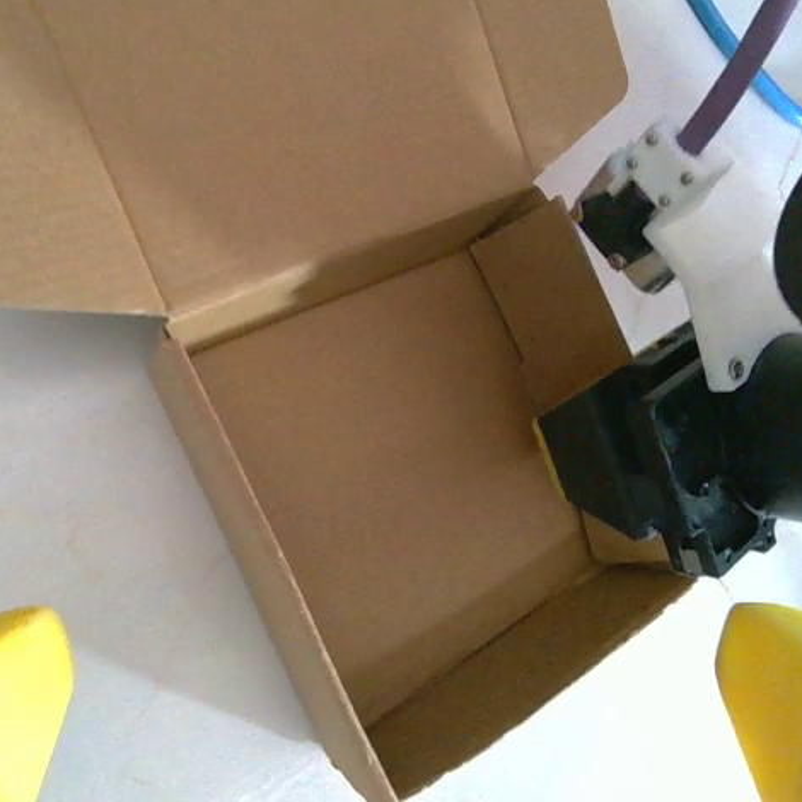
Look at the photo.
[request] Is the lid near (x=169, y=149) left or right of the robot hand?
A. right
B. left
[reply] B
[request] In the picture from the camera on the wrist, what's the up/down difference between the paper box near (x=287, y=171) and the gripper's direction line?
A. 1.8 inches down
B. 1.8 inches up
[reply] B
[request] With 3 inches more along my pointing direction, would I still be short of the paper box?
A. Yes
B. No
[reply] A
[request] What's the approach distance from the fingertips to the lid?
A. 2.0 inches
B. 3.1 inches
C. 4.6 inches
D. 6.8 inches
[reply] C
[request] Should the hand be moved left or right to match up with the paper box?
A. left
B. right
[reply] A
